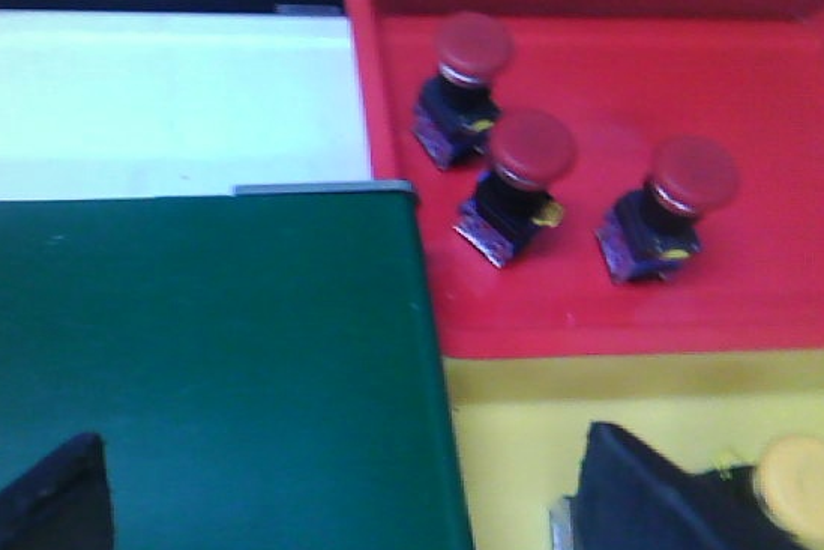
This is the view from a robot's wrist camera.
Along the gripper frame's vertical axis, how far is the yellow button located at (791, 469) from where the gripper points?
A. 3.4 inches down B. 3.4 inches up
A.
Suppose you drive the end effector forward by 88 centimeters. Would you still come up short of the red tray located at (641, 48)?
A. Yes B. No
B.
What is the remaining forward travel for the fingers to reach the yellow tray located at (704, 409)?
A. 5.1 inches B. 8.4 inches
B.
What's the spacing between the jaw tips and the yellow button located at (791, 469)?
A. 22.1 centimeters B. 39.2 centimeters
A.
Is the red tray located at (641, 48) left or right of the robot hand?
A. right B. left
A.
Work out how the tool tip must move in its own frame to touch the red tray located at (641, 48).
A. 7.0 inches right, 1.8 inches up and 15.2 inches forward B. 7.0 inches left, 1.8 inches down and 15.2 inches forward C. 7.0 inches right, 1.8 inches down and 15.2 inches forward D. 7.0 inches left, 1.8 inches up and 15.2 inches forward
A.
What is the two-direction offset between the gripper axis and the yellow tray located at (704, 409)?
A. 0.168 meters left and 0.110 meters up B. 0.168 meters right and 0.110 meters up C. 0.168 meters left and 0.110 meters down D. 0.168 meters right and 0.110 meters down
D.
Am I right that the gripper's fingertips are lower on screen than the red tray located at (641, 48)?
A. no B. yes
B.
